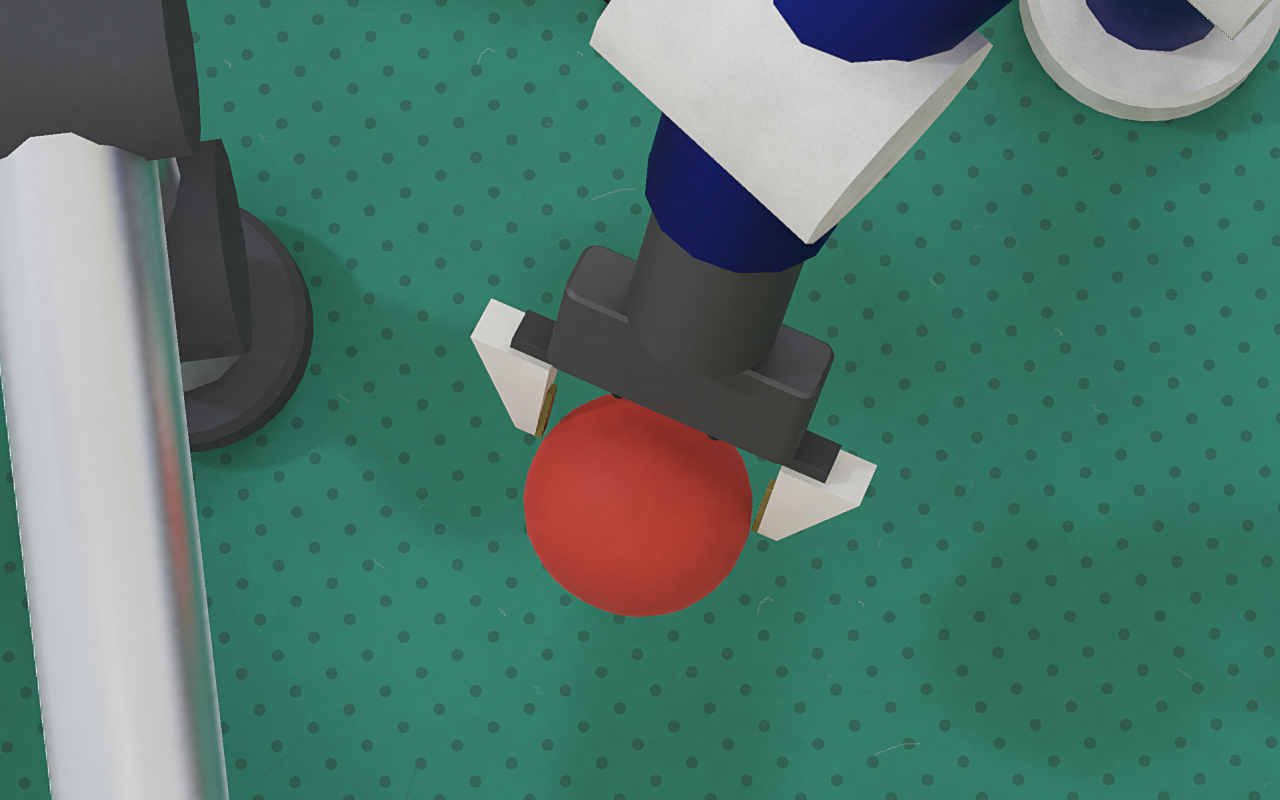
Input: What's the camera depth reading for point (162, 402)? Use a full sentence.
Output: Seen from the camera, point (162, 402) lies at a depth of 1.131 meters.
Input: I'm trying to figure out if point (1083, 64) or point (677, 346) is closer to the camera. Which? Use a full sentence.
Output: Of point (1083, 64) and point (677, 346), the shallower in depth is point (677, 346).
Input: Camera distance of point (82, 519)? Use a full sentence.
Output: From the lens, point (82, 519) is about 1.122 meters away.
